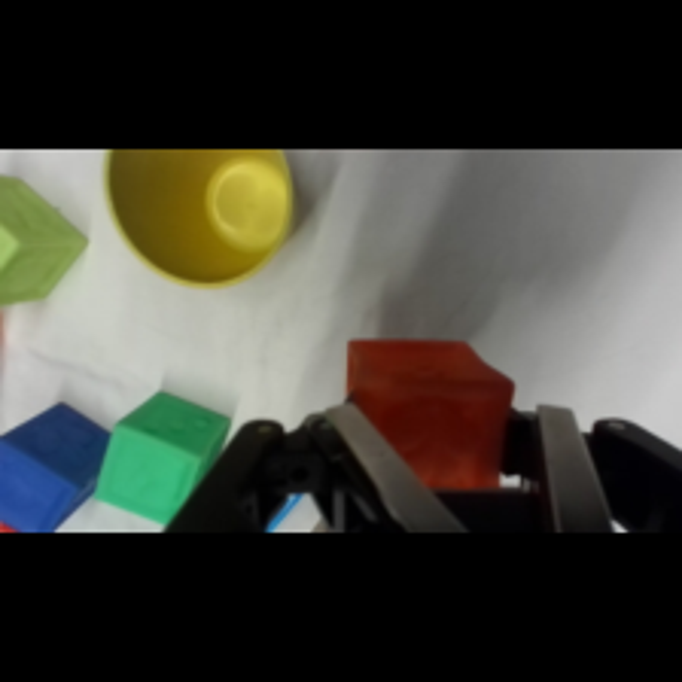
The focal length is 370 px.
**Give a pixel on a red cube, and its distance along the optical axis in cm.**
<427, 409>, 12 centimeters

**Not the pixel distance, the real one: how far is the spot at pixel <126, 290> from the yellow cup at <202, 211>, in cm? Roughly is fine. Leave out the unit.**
8

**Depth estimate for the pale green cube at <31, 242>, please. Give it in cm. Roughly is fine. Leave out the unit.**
20

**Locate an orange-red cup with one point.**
Not in frame

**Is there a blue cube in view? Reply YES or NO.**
YES

